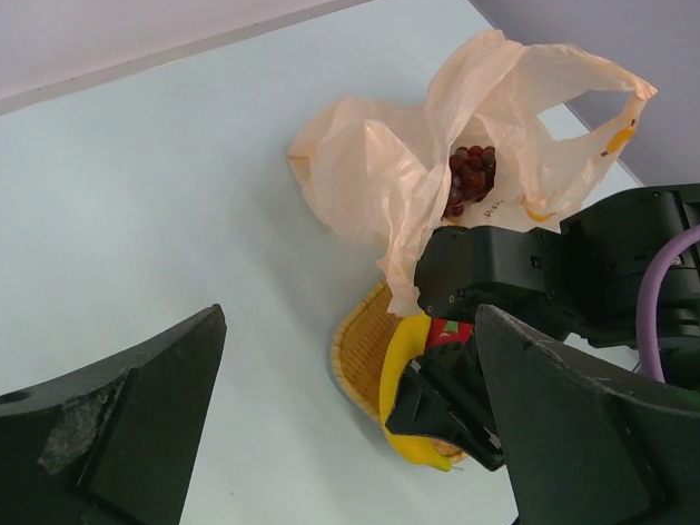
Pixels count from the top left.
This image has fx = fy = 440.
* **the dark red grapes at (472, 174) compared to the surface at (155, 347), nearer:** The surface at (155, 347)
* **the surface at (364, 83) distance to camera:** 0.66 m
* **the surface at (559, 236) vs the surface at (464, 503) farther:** The surface at (464, 503)
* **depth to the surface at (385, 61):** 0.69 m
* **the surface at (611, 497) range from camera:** 0.07 m
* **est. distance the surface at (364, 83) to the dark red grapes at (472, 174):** 0.23 m
